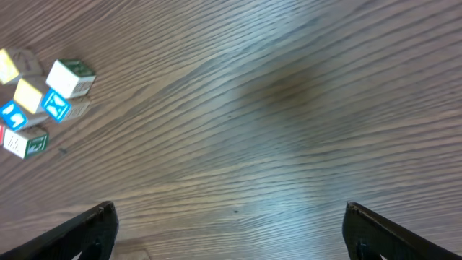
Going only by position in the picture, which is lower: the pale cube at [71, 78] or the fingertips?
The fingertips.
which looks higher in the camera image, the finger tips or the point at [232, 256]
The finger tips.
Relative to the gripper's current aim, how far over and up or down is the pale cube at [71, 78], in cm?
16.8cm to the left / 1.8cm up.
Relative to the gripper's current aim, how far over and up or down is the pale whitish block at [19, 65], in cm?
23.6cm to the left / 2.8cm up.
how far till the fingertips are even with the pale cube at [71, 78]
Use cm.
About 17.3cm.
